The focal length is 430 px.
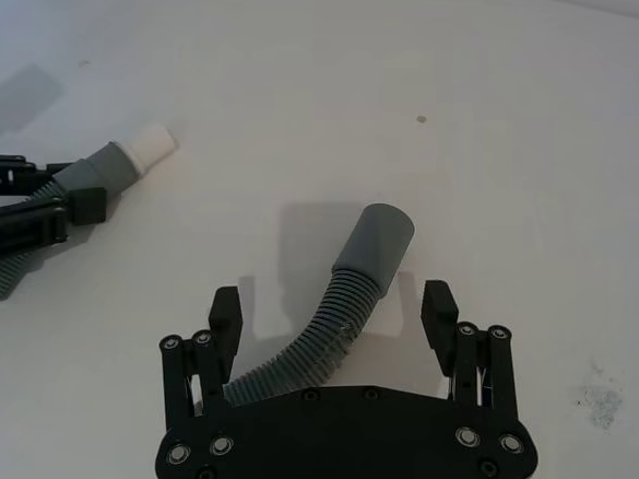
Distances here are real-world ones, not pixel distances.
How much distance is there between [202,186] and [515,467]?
19.9 centimetres

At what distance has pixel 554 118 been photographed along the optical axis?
0.239 m

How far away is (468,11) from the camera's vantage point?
0.941ft

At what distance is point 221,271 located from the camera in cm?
21.6

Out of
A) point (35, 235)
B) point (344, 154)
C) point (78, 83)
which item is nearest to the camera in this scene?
point (35, 235)

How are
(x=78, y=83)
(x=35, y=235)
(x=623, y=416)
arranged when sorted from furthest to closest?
1. (x=78, y=83)
2. (x=35, y=235)
3. (x=623, y=416)

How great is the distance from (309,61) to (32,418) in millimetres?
248

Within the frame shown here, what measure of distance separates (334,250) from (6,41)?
1.017 feet

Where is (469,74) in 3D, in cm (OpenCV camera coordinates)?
(9.1, -10.0, 26.0)

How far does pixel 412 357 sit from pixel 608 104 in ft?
0.603

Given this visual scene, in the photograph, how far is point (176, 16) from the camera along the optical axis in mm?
315

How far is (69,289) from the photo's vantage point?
0.219 meters

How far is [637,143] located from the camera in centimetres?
22.6

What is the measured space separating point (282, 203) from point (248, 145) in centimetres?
4.6

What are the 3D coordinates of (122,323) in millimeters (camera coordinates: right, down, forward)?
(-96, 41, 208)

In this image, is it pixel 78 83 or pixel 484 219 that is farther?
pixel 78 83

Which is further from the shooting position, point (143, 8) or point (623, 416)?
point (143, 8)

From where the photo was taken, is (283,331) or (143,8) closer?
(283,331)

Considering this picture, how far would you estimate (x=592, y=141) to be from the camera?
230 millimetres

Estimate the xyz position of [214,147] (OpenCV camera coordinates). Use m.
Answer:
(-0.062, -0.054, 0.253)

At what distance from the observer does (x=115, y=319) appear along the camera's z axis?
0.687 feet

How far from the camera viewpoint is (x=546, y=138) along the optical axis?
0.234 m

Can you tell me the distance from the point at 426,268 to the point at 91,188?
181 mm
